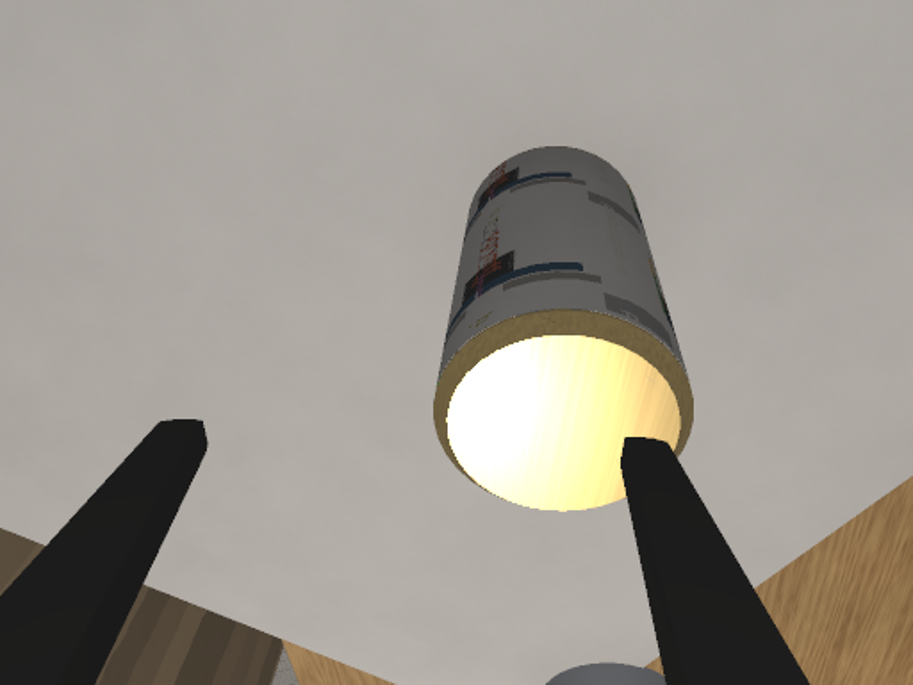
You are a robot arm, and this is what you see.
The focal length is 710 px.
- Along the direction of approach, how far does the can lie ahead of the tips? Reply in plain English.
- Approximately 4.5cm.
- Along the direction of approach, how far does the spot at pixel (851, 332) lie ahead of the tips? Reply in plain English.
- Approximately 16.2cm.
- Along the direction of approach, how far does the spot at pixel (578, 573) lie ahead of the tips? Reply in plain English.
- Approximately 16.8cm.
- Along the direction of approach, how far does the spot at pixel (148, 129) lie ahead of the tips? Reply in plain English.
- Approximately 17.5cm.
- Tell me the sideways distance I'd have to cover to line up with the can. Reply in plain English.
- Best guess: 2.9cm to the right.
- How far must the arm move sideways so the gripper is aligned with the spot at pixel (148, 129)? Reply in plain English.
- Maybe 11.8cm to the left.
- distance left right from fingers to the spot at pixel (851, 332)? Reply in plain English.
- 16.5cm to the right.
